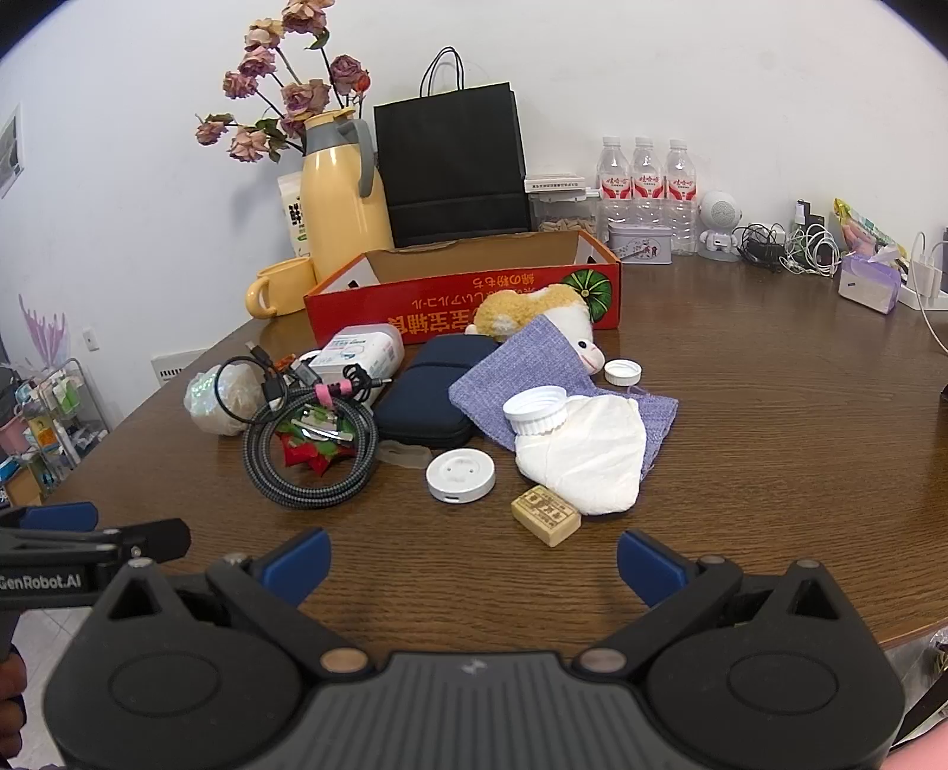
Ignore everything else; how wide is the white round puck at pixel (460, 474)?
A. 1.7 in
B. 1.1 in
A.
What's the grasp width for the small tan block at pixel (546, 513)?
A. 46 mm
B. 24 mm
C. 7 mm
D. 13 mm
B.
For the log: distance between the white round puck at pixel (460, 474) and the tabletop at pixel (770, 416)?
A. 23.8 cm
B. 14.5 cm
A.
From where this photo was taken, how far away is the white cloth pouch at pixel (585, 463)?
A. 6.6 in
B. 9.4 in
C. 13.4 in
B.
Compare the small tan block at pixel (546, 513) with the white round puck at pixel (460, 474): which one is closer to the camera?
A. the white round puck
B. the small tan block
B.
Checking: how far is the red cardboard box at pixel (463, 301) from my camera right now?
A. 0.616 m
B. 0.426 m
B.
